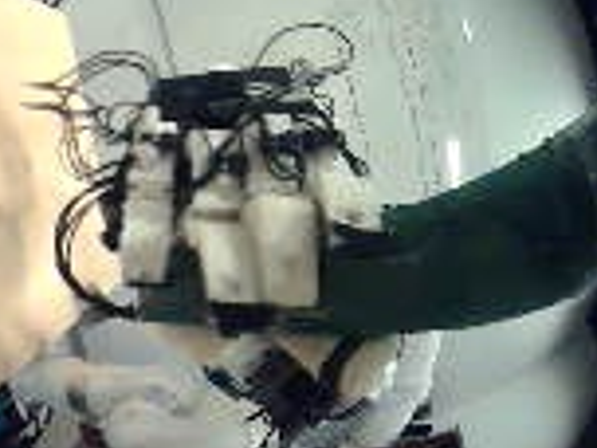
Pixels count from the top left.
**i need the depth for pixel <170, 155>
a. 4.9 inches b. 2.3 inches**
a

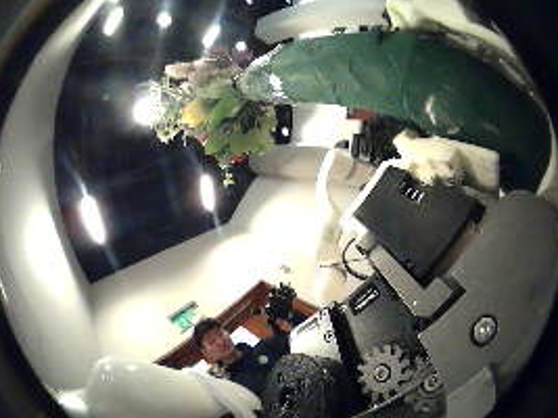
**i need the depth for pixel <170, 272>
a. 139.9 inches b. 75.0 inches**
b

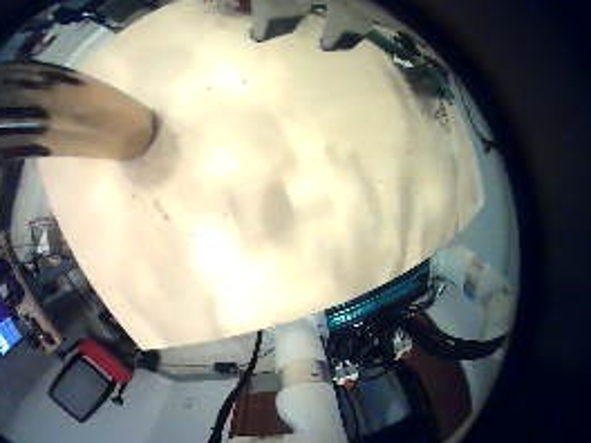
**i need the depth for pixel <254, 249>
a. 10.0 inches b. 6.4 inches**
a

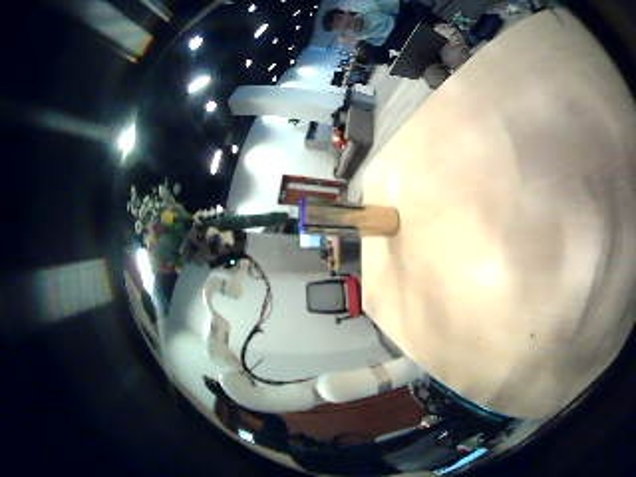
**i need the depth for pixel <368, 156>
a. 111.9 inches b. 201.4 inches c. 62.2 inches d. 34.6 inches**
a

